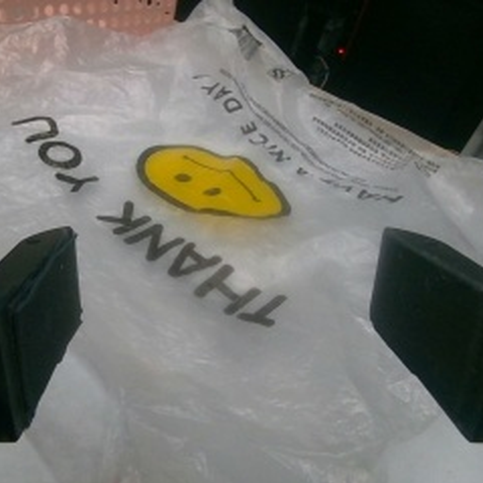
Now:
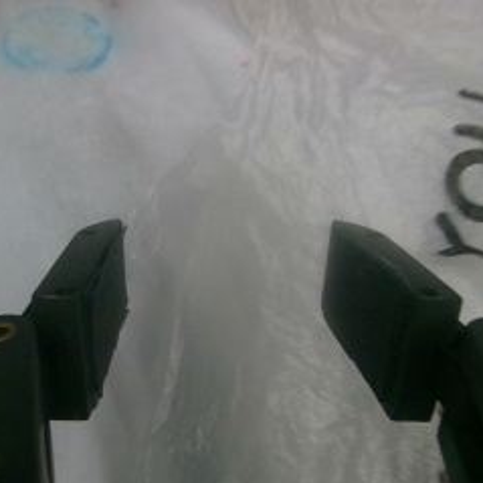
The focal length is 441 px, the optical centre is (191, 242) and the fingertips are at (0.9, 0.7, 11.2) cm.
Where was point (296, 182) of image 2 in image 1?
out of view
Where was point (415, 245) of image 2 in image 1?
[59, 193]
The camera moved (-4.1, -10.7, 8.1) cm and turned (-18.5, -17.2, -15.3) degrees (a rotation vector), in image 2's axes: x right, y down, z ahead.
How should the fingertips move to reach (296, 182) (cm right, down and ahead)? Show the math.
Same point in image 1: out of view, so can't triangulate
Estimated depth ~ 17.6 cm
Right of the camera = (x - centre x) * depth / focal length = (296 - 191) * 17.6 / 441 = 4.2 cm
Down from the camera = (y - centre y) * depth / focal length = (182 - 242) * 17.6 / 441 = -2.4 cm
Offset = (right, down, depth) - fingertips = (4.2, -2.4, 17.6) - (0.9, 0.7, 11.2) = (3.3, -3.1, 6.4) cm
Between the fingers? no
